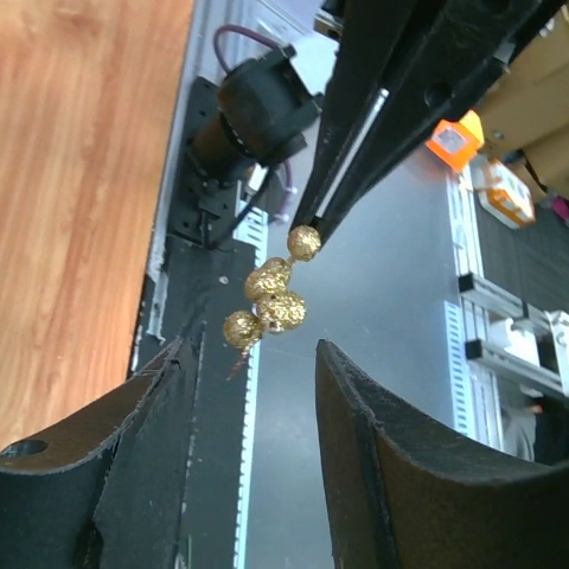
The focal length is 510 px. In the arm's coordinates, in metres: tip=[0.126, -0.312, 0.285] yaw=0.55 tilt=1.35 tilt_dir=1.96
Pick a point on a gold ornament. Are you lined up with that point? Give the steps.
Gold ornament: at (242, 326)
Going straight down, the gripper lands at: (21, 440)
Offset right in the image ≈ 0.013 m
Offset up in the image ≈ 0.017 m
Image right, in the arm's axes = (cos(yaw), sin(yaw)) = (cos(0.55), sin(0.55)) = (0.853, 0.523)
Image up, in the arm's axes = (-sin(yaw), cos(yaw)) = (-0.523, 0.853)
Move = offset right * image right + offset up * image up = 0.013 * (0.853, 0.523) + 0.017 * (-0.523, 0.853) = (0.002, 0.021) m
New position = tip + move = (0.126, -0.312) + (0.002, 0.021) = (0.128, -0.291) m
Distance to move = sqrt(0.002^2 + 0.021^2) = 0.021 m
Lined up (within 0.02 m)? 0.021 >= 0.02, so no
